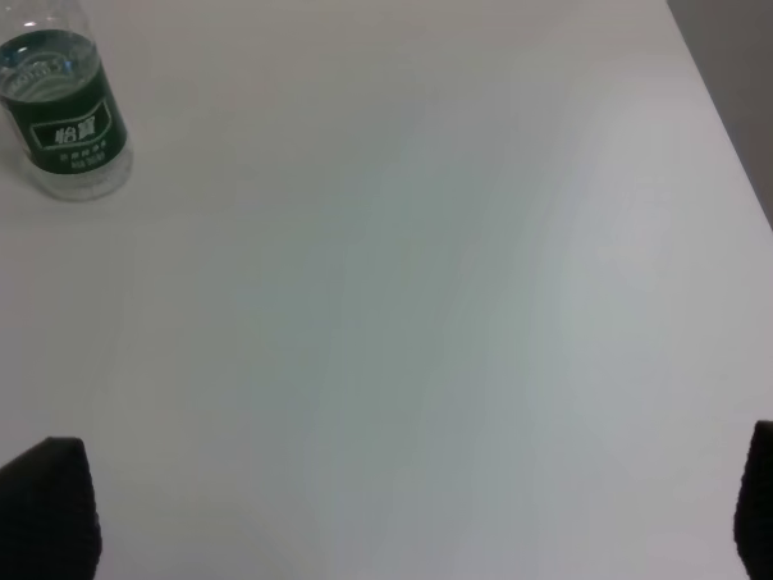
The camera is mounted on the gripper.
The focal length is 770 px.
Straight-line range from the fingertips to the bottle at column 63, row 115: 371 millimeters.
